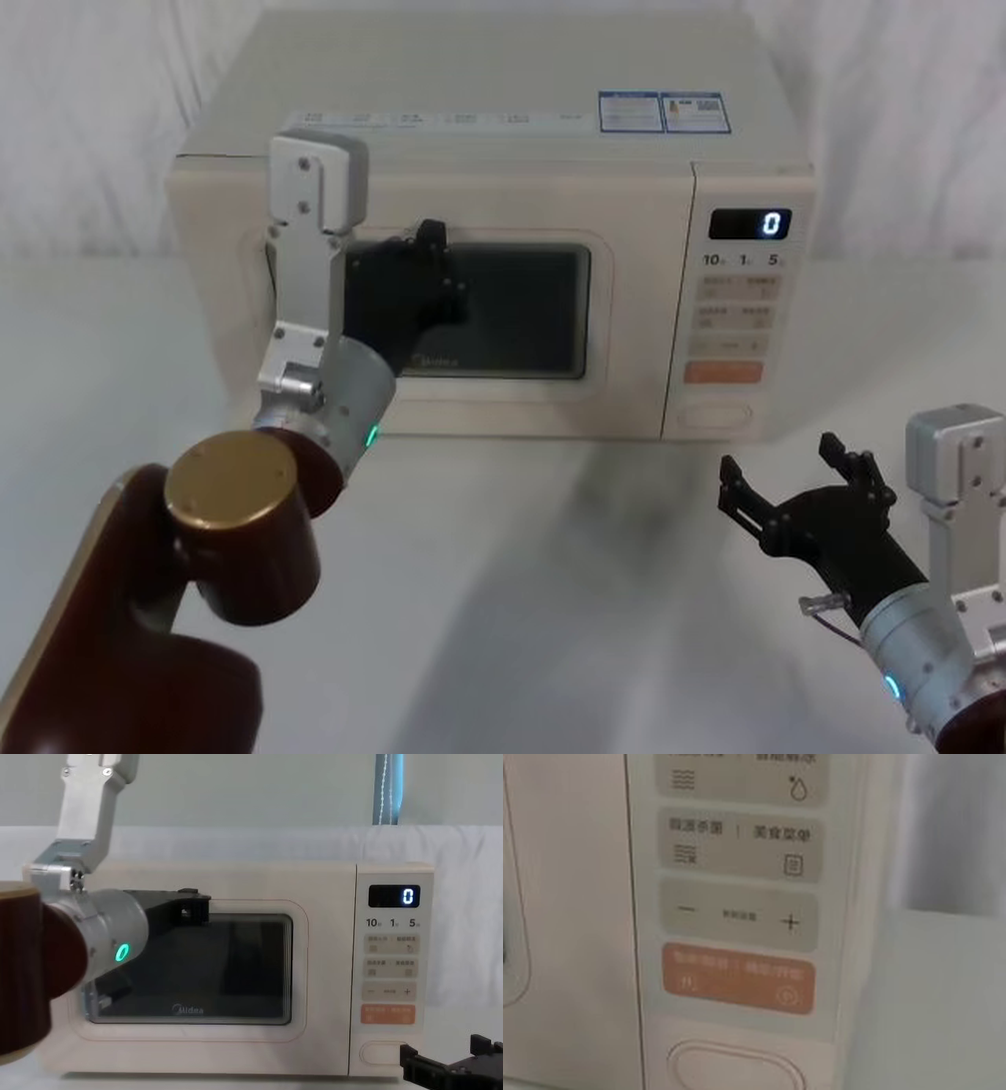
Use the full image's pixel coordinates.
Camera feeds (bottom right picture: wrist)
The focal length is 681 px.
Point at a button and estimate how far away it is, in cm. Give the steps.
Pixel: (740, 1078)
Endpoints: (667, 1060), (805, 1089)
Size in pixels = sqrt((805 - 667)**2 + (1089 - 1060)**2) = 141 px
True size ~ 5.8 cm
Depth = focal length * true size / size in pixels = 681 * 5.8 / 141 = 28.0 cm
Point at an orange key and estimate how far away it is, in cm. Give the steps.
Pixel: (740, 978)
Endpoints: (664, 967), (814, 990)
Size in pixels = sqrt((814 - 664)**2 + (990 - 967)**2) = 152 px
True size ~ 5.7 cm
Depth = focal length * true size / size in pixels = 681 * 5.7 / 152 = 25.5 cm
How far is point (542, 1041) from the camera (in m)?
0.300
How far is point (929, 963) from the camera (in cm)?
44.2
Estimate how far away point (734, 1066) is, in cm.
27.3
